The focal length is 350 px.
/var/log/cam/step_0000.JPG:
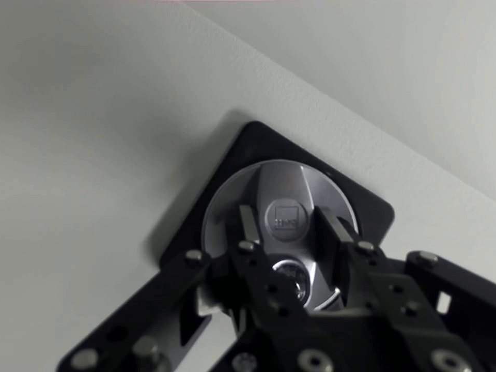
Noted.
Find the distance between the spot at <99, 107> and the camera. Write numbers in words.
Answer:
Twenty-one centimetres.
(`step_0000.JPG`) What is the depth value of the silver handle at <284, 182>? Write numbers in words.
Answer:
Seventeen centimetres.
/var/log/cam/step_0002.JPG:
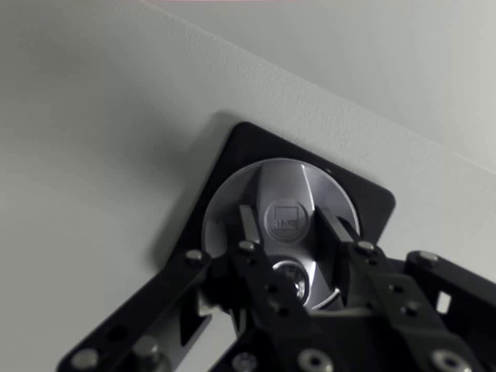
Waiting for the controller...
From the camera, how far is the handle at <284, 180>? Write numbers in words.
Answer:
Seventeen centimetres.
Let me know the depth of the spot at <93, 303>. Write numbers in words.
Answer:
Twenty-three centimetres.
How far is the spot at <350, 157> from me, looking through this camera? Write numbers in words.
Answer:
Twenty-three centimetres.
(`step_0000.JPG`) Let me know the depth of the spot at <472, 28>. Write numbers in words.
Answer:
Twenty centimetres.
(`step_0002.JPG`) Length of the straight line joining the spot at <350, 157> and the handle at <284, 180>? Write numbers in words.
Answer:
Eight centimetres.
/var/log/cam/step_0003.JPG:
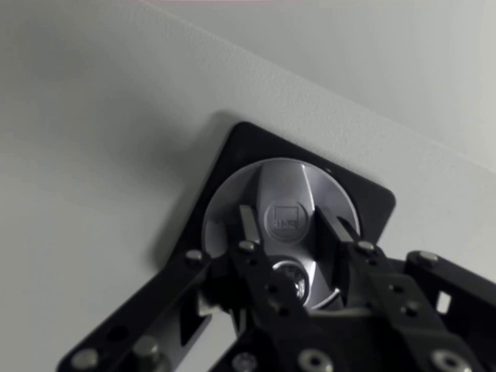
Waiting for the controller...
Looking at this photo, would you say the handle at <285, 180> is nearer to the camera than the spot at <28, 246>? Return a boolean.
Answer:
True
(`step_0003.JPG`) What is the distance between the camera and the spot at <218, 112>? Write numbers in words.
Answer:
Twenty-two centimetres.
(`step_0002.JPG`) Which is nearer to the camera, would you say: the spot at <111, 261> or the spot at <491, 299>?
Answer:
The spot at <491, 299>.
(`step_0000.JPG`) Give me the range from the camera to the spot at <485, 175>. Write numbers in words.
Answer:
Twenty-three centimetres.
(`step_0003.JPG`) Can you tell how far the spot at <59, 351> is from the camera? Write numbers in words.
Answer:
Twenty-four centimetres.
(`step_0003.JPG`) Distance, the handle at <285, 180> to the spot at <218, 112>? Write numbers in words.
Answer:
Seven centimetres.
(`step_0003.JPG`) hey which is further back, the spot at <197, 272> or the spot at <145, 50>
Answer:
The spot at <145, 50>.
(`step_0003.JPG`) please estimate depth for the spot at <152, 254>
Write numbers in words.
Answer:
Twenty-three centimetres.
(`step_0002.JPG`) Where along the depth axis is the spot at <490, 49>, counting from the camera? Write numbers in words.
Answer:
Twenty-four centimetres.
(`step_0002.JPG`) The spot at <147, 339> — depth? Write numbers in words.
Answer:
Eight centimetres.
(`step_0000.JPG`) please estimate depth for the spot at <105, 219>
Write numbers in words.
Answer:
Twenty centimetres.
